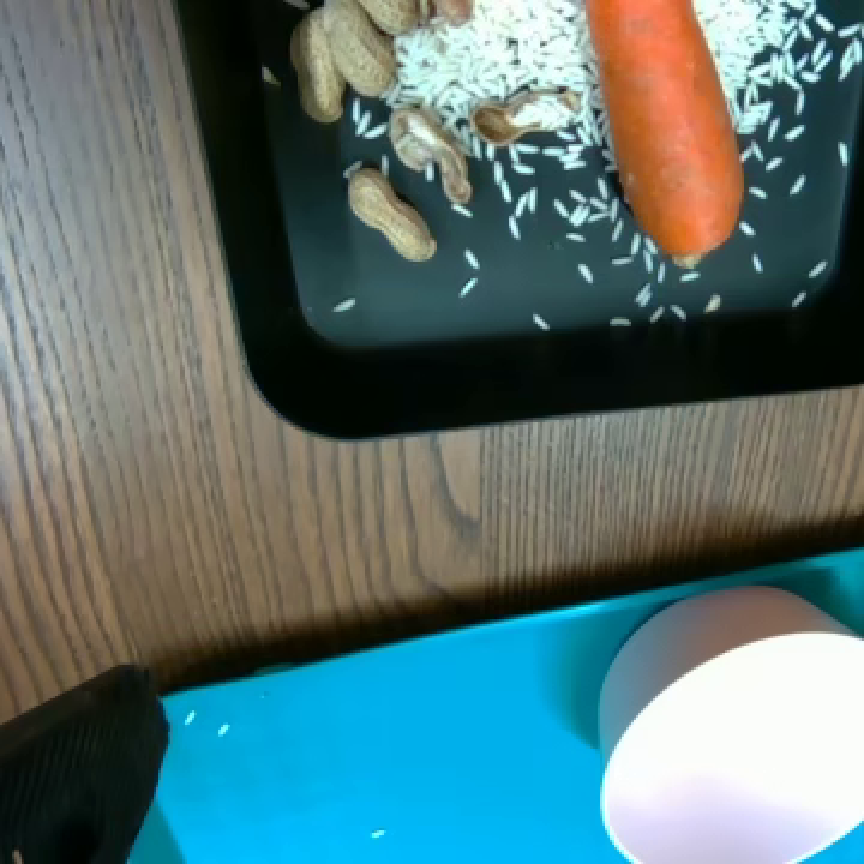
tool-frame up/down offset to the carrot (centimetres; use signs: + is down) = -6.0
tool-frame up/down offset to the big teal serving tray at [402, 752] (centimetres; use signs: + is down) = 17.0
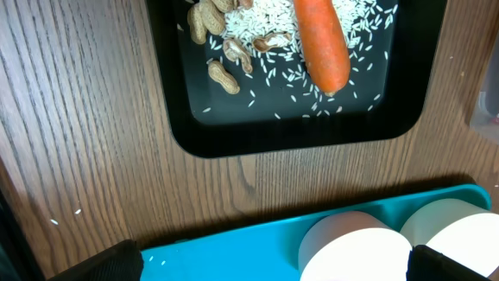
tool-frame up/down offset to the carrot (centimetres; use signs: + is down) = -6.0
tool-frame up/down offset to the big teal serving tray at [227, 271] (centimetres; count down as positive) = 17.0
